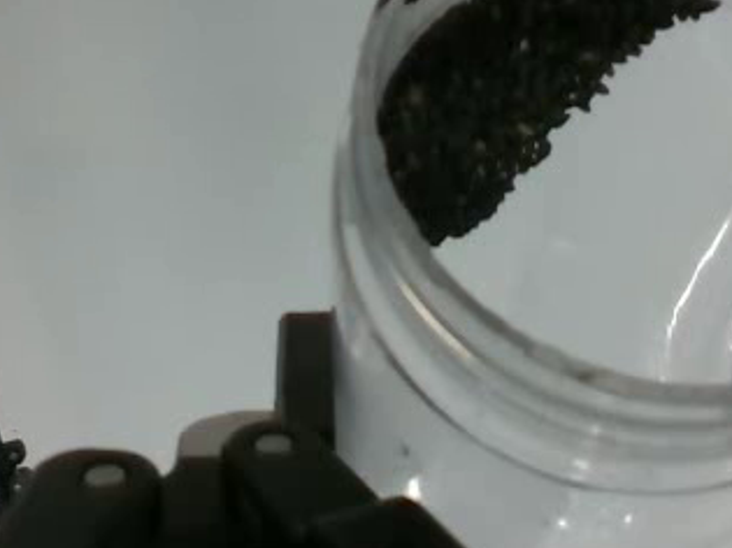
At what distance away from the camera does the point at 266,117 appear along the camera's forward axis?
3.587 ft

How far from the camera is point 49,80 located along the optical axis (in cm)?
107.6

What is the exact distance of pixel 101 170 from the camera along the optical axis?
1.09m

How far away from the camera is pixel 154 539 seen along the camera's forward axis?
0.460 ft

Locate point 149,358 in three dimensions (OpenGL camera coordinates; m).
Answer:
(-0.172, -0.068, -1.120)

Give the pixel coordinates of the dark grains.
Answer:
(503, 91)

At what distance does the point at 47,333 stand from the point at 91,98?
0.19 meters

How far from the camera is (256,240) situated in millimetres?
1110

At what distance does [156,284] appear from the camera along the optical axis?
111.0cm

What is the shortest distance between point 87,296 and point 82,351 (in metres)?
0.04

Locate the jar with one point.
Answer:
[644,184]

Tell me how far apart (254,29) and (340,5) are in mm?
69

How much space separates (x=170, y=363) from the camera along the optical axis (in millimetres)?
1122

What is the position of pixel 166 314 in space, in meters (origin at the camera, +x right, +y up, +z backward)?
(-0.159, -0.032, -1.115)

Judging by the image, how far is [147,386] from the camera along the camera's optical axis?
1.12 m

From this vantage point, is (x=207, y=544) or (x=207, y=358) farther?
(x=207, y=358)

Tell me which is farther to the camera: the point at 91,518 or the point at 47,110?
the point at 47,110

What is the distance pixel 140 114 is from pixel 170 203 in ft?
0.24

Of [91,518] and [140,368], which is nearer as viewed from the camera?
[91,518]
